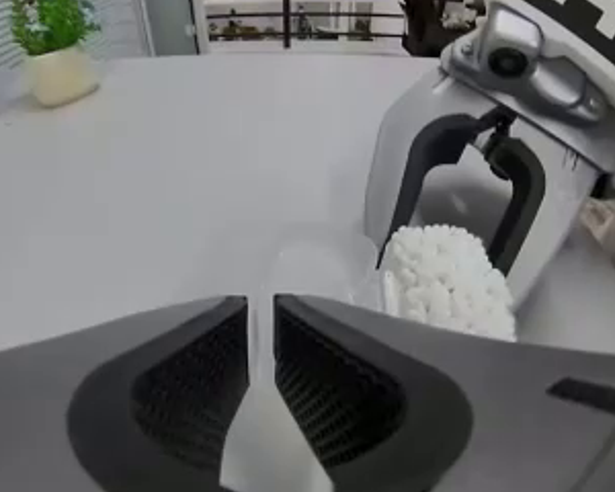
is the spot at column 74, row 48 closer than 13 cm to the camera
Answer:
No
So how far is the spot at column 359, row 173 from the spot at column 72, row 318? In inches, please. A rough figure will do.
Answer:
Around 10 in
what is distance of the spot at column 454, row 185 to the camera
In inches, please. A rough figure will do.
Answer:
Around 10 in
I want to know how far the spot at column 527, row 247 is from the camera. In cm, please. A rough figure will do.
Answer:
Around 14 cm
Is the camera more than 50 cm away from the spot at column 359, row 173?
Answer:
No
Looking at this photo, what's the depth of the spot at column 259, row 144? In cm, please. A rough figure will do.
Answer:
Around 29 cm
